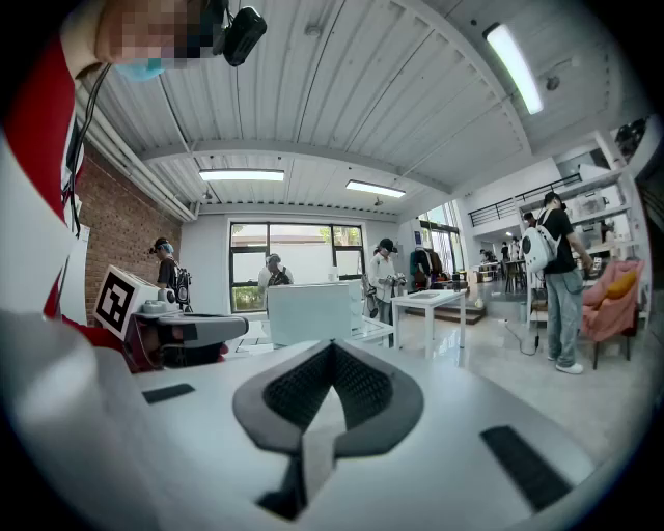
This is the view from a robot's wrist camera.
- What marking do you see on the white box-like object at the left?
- It has a black and white square marker pattern, like a fiducial tag.
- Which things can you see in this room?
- I can see several people, white tables, windows, ceiling lights, shelves, a chair and a gripper.
- Tell me how far it is between the point at (311, 311) and the spot at (294, 193).
- roughly 3.10 m
- What's the camera depth reading for the spot at (294, 193)?
- roughly 3.07 m
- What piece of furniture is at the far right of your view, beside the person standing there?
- It is a pink armchair.
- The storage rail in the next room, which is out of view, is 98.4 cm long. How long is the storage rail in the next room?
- 98.4 cm
